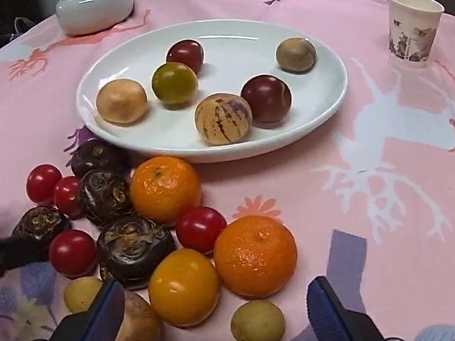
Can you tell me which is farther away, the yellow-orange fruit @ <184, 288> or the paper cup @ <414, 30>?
the paper cup

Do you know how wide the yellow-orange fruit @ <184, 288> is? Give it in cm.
3.9 cm

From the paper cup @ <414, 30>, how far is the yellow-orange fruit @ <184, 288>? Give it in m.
0.361 m

